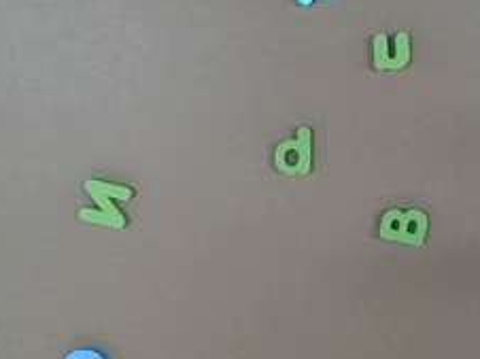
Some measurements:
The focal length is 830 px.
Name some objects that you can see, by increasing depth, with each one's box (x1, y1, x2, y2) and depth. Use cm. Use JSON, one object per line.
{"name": "green letter", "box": [372, 32, 412, 72], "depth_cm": 55.5}
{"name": "green letter", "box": [79, 178, 136, 229], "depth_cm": 56.9}
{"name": "green letter", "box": [274, 127, 312, 174], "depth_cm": 56.9}
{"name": "green letter", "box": [378, 208, 429, 246], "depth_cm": 57.6}

